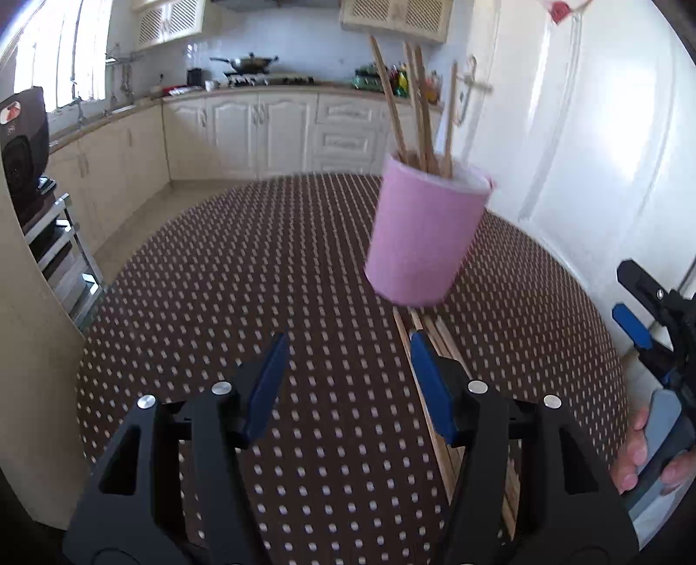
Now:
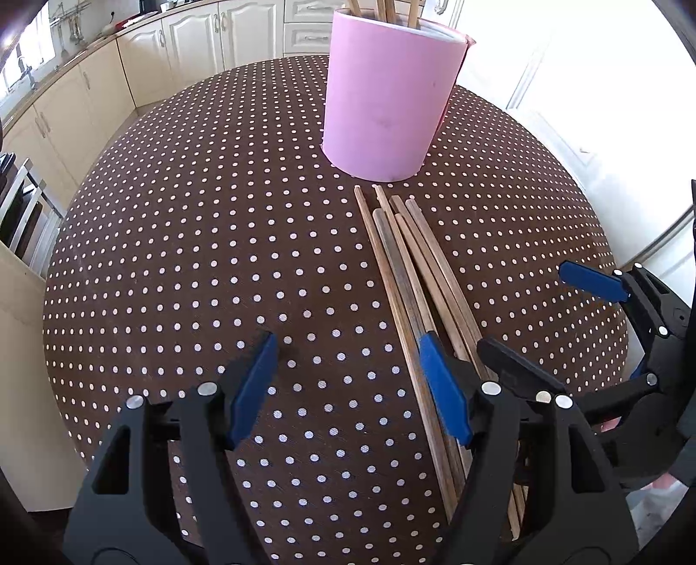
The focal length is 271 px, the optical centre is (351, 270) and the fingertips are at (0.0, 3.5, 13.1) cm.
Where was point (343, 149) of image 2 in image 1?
[385, 278]
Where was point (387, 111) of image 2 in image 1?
[423, 252]
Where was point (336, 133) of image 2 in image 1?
[379, 264]
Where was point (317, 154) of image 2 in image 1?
[361, 279]
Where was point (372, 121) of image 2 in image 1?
[411, 258]
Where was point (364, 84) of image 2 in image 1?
[408, 229]
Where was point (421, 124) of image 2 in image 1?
[449, 260]
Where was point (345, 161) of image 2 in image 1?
[385, 289]
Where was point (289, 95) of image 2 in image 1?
[334, 216]
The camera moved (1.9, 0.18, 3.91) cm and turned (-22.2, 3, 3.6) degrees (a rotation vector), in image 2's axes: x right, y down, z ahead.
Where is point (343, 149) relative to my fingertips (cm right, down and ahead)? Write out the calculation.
In image 1: (385, 278)
Lens distortion: small
With the camera's turn undone = (385, 278) rotated by (22.2, -3, -3.6) degrees = (369, 167)
Parallax in x = 369 − 343 = 26 px
Pixels from centre = 369 − 351 = 18 px
Depth = (focal length × move right − pixels from centre × move ahead) / parallax = (271 × 1.9 − 18 × 3.91) / 26 = (514.9 − 70.38) / 26 = 444.52 / 26 = 17.1 cm
Right of the camera ≈ -0.5 cm
Down from the camera ≈ -8.2 cm
From the fingertips = (right, down, depth) − fingertips = (-0.5, -8.2, 17.1) − (0.0, 3.5, 13.1) = (-0.5, -11.7, 4.0) cm
Is that point where the fingertips would close? no
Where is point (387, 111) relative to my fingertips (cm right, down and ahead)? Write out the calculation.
In image 1: (423, 252)
Lens distortion: too large to triangulate
Estimated depth ≈ 13.2 cm
Right of the camera ≈ 2.0 cm
Down from the camera ≈ -8.9 cm
From the fingertips = (right, down, depth) − fingertips = (2.0, -8.9, 13.2) − (0.0, 3.5, 13.1) = (2.0, -12.4, 0.1) cm
Is that point where the fingertips would close? no
